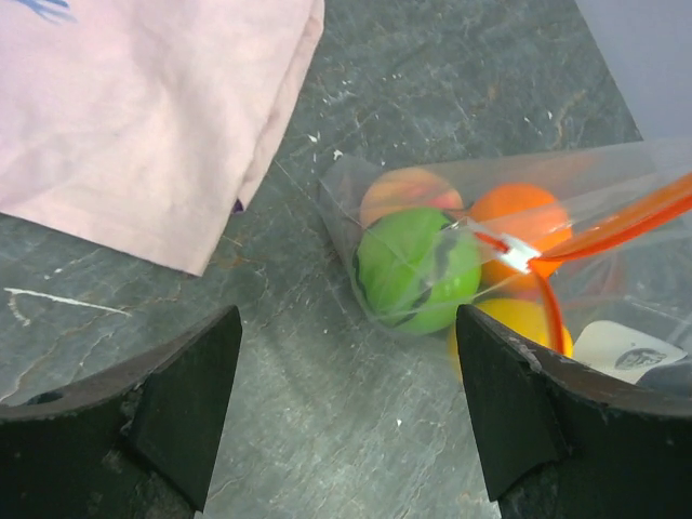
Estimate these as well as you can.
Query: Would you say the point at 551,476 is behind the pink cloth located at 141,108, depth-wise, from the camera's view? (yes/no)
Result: No.
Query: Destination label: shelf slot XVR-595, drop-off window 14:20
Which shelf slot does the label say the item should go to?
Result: XVR-595
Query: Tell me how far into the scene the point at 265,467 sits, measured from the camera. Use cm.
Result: About 28.9 cm.
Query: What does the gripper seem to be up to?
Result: It seems to be reaching toward a clear bag of colourful, fruit-like items, perhaps to pick it up.
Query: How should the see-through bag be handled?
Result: Grip it gently so it doesn't tear.
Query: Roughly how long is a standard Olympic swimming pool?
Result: 50 metres
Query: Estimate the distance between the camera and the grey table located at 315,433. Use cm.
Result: About 30.9 cm.
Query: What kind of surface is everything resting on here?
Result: A dark grey surface with a veined, marble-like pattern.
